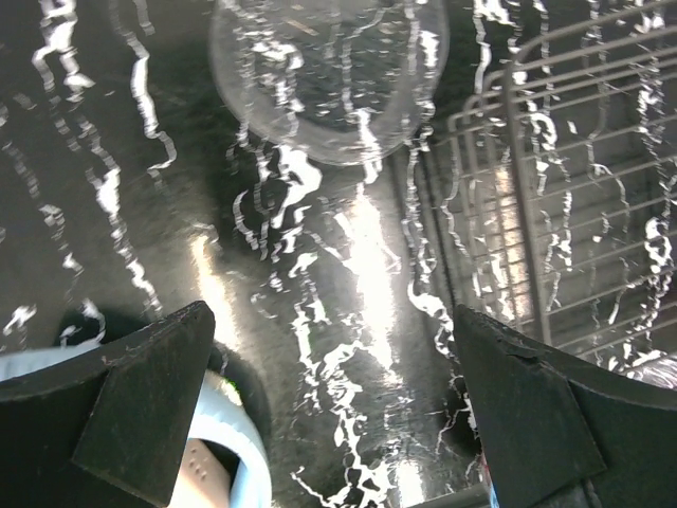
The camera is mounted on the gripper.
Prompt: Which one is less deep in the scene, the spot at x=299, y=220 or the spot at x=588, y=245? Tell me briefly.
Response: The spot at x=299, y=220 is closer to the camera.

Prompt: How much more depth does the spot at x=472, y=450 have than the spot at x=166, y=80? (Unit: millimetres) Tell me briefly.
Response: By about 89 mm.

Prompt: How far does the camera sit from the spot at x=489, y=460? (Unit: millimetres) Tell me briefly.
Response: I'd say 116 mm.

Prompt: If you measured straight from the spot at x=299, y=220 to the spot at x=489, y=460 with a ruler, what would you get? (Unit: millimetres) Tell me briefly.
Response: It comes to 209 mm.

